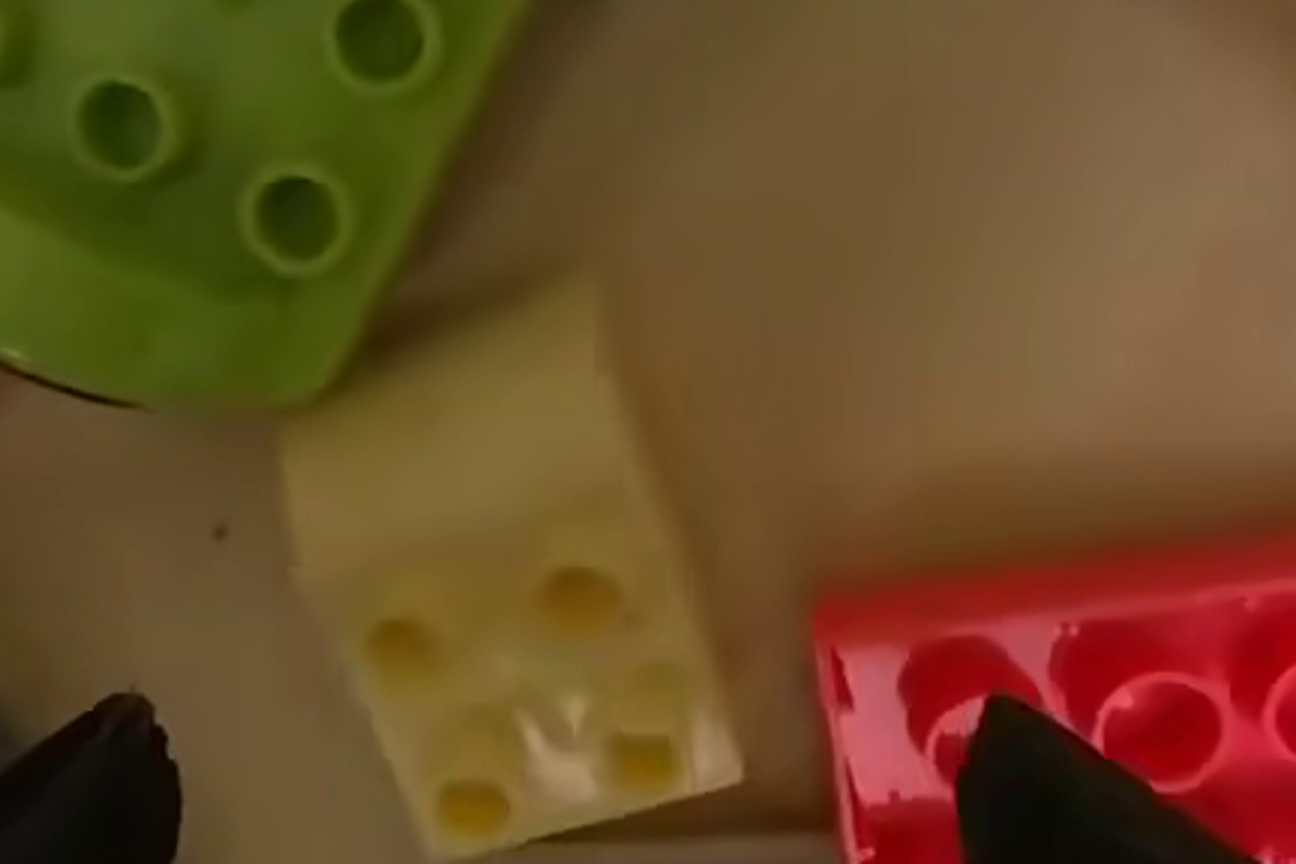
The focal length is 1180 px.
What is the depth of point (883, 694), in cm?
11.5
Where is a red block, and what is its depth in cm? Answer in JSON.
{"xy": [1159, 703], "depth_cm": 11.1}
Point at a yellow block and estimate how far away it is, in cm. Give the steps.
Pixel: (514, 583)
Edges: (411, 342), (585, 822)
Size in pixels = sqrt((585 - 411)^2 + (822 - 342)^2) = 511 px
Physical size ≈ 5.1 cm
Depth = focal length * physical size / size in pixels = 1180 * 5.1 / 511 = 11.8 cm
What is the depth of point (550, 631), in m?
0.11
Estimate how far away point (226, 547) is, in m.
0.13
